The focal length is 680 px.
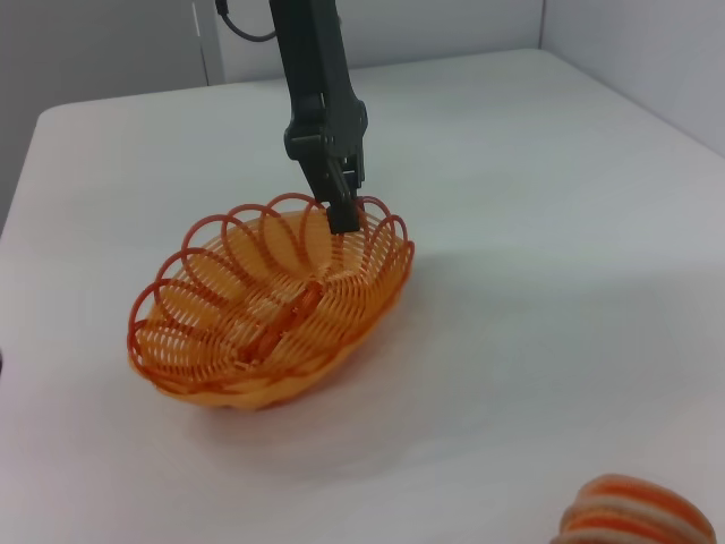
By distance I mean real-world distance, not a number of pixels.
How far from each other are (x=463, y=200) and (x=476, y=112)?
18.4 cm

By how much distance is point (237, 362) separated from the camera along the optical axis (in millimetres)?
375

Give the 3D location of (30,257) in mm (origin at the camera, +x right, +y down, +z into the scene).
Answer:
(-239, -12, 488)

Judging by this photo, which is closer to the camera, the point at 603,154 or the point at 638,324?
the point at 638,324

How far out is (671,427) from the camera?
33.7cm

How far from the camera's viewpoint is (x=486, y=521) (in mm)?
297

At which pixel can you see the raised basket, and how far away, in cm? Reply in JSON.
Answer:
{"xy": [266, 306], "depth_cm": 41.0}

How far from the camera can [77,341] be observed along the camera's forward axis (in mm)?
408

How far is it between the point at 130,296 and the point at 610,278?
30.8 centimetres

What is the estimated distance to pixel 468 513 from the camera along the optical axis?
0.301m

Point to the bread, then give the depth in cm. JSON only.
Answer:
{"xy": [637, 521], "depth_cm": 25.1}

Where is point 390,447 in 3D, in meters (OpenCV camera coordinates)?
(0.010, 0.084, 0.333)

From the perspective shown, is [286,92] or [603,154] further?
[286,92]

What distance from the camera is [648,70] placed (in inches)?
25.45

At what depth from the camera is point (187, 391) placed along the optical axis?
1.085 feet

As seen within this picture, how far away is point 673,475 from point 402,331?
16.0 cm

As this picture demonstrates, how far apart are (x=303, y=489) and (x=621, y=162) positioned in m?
0.404

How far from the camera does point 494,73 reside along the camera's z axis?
0.779 m

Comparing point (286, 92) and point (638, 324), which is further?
point (286, 92)
